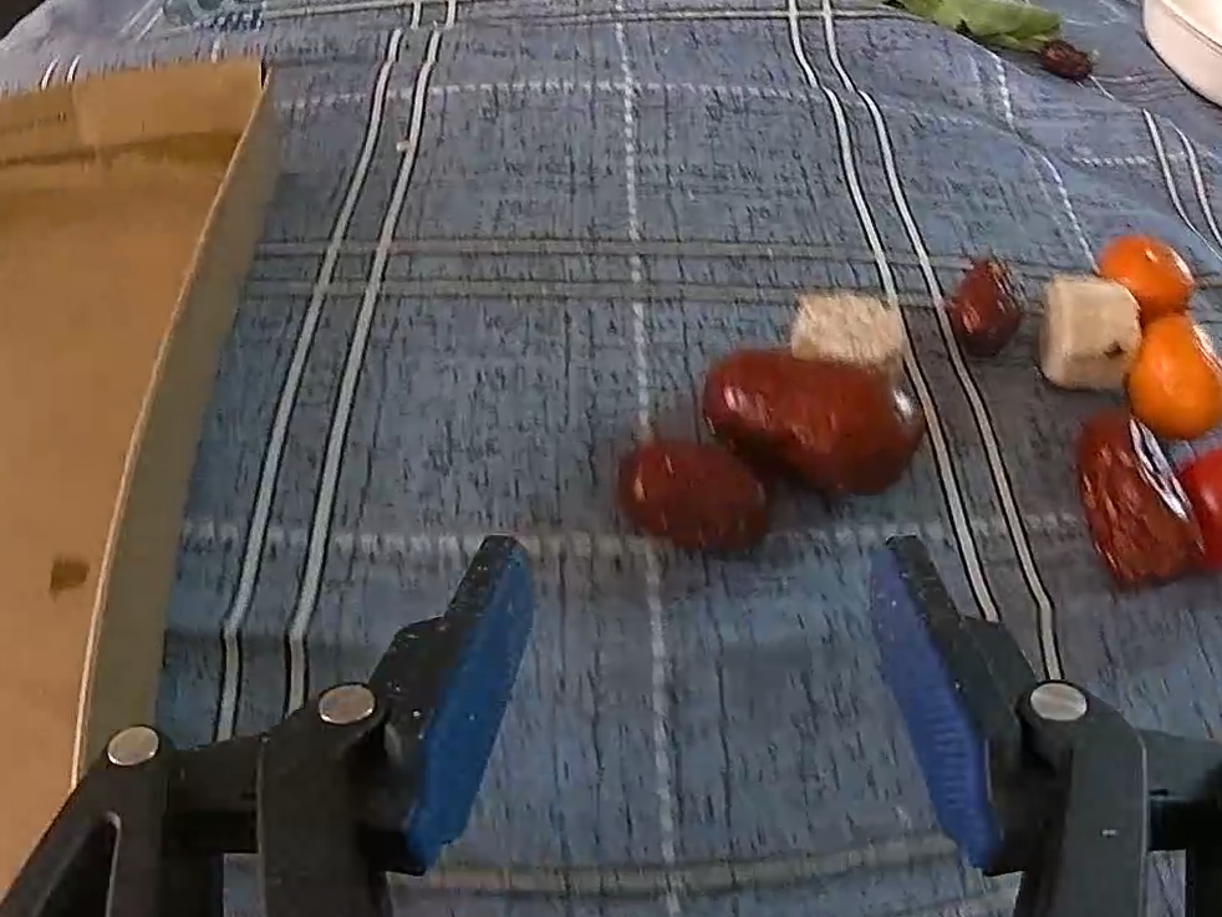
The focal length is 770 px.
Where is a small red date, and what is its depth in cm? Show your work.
Pixel: (693, 493)
Opposite edges: (617, 487), (768, 502)
Apparent size = √((768 − 617)² + (502 − 487)²) = 152 px
True size ≈ 2.9 cm
Depth = focal length × true size ÷ apparent size = 770 × 2.9 ÷ 152 = 14.7 cm
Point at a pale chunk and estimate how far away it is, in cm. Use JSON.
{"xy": [848, 331], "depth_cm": 17.5}
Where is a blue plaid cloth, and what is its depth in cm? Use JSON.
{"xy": [581, 163], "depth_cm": 22.4}
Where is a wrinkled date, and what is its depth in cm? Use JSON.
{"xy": [1131, 516], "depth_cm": 14.9}
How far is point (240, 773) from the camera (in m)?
0.06
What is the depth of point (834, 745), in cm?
12.9
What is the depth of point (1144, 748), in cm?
6.5
